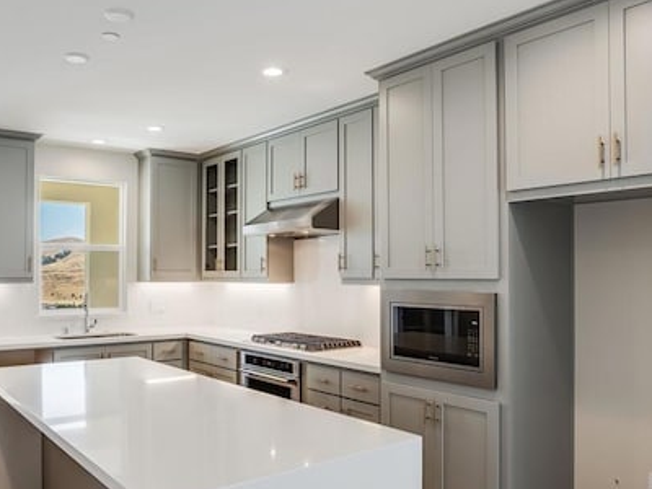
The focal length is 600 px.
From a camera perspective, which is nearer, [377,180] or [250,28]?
[250,28]

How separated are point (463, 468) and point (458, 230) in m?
1.18

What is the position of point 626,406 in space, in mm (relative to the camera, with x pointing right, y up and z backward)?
(1484, -811, -3109)

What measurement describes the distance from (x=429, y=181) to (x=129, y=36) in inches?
65.7

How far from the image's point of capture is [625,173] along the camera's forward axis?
2.51 metres

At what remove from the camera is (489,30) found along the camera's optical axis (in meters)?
2.93

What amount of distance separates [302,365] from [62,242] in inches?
108

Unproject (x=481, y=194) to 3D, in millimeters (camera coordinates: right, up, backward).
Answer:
(740, 235, -3003)

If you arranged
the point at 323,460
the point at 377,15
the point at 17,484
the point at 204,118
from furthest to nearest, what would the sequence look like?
the point at 204,118
the point at 17,484
the point at 377,15
the point at 323,460

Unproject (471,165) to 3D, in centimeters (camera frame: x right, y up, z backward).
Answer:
(70, 38, -304)

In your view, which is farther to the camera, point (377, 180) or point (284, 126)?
point (284, 126)

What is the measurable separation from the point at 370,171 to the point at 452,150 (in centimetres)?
92

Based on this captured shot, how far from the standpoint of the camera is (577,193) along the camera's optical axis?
268 centimetres

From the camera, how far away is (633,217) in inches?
123

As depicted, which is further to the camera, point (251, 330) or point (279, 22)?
point (251, 330)

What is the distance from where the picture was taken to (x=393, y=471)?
1853mm

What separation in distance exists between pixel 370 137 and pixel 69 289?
3.13 m

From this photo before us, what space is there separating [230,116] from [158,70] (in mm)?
1025

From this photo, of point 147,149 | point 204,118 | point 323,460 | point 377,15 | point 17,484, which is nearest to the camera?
point 323,460

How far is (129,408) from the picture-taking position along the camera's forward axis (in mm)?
2255

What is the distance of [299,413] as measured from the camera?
2.26 meters

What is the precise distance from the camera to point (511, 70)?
2.92 meters

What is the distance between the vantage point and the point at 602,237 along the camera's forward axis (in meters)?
3.25
